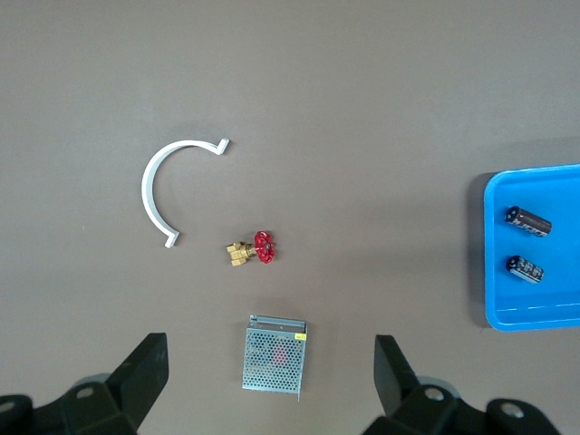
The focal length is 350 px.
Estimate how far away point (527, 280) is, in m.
0.563
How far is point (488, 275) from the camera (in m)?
0.556
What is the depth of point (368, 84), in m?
0.549
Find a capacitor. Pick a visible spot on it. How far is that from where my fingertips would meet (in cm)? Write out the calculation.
Where the fingertips would meet: pixel (270, 354), depth ≈ 16.4 cm
Capacitor: pixel (520, 217), depth ≈ 54.5 cm
Ahead = object depth - fingertip depth = 54.5 - 16.4 = 38.1 cm
Right of the fingertips ≈ 36.7 cm
Down from the fingertips ≈ -6.8 cm
Distance = √(ahead² + right² + down²) = √(38.1² + 36.7² + (-6.8)²) = 53.3 cm
